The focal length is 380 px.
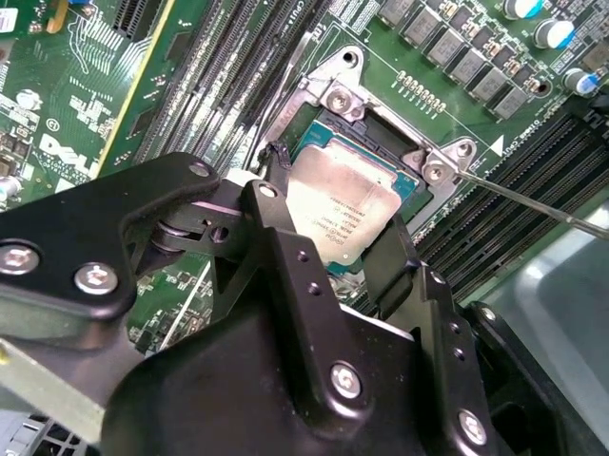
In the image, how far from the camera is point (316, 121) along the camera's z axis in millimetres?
138

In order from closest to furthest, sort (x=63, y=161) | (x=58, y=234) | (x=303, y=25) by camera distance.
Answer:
1. (x=58, y=234)
2. (x=303, y=25)
3. (x=63, y=161)

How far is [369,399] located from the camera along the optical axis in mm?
63

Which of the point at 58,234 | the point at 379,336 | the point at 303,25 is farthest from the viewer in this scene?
the point at 303,25

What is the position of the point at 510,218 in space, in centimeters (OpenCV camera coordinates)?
(8.8, -0.3, 15.9)

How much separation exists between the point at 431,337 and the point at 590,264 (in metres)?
0.104

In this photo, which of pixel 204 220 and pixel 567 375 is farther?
pixel 567 375

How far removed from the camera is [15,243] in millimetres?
61

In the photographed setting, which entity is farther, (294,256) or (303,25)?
(303,25)

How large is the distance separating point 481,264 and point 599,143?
65 mm

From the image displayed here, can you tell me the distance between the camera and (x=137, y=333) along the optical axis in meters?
0.212

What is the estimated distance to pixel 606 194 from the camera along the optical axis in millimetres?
151

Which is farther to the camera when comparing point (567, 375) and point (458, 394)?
point (567, 375)

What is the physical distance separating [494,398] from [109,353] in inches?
3.80

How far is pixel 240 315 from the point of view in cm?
7.5

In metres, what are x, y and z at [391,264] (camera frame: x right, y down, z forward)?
(0.032, 0.015, 0.139)

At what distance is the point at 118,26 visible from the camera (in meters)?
0.122

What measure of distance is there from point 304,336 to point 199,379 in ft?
0.063

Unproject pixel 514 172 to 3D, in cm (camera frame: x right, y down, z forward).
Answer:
(8.3, -2.1, 14.8)

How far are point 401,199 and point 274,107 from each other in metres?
0.061

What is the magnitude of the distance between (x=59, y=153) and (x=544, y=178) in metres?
0.199

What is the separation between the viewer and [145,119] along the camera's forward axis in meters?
0.133

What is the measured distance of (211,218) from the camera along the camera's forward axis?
106 millimetres
